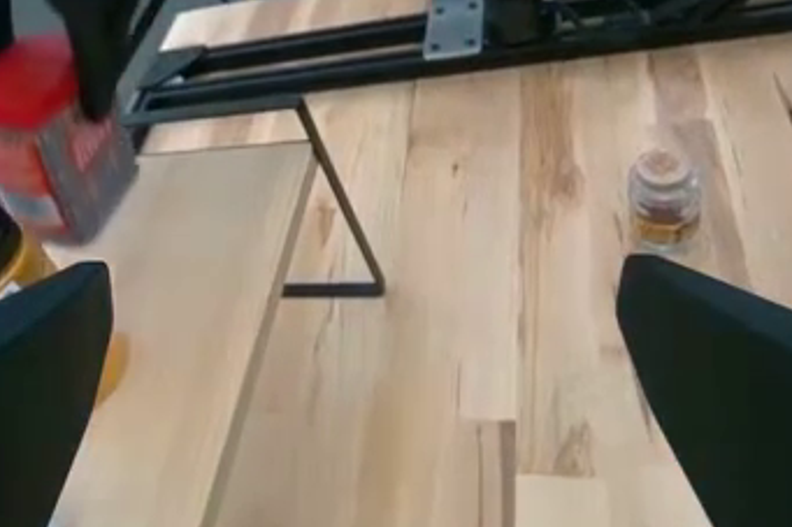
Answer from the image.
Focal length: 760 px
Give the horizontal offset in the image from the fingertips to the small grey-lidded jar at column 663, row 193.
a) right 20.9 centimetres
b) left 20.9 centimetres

a

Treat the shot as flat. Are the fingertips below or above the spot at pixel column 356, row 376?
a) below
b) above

b

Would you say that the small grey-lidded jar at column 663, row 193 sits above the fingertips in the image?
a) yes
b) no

a

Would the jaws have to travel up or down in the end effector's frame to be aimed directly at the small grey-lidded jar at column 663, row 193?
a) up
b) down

b

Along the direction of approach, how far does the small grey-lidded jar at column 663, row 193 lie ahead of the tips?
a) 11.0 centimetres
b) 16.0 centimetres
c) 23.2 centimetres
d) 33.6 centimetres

d

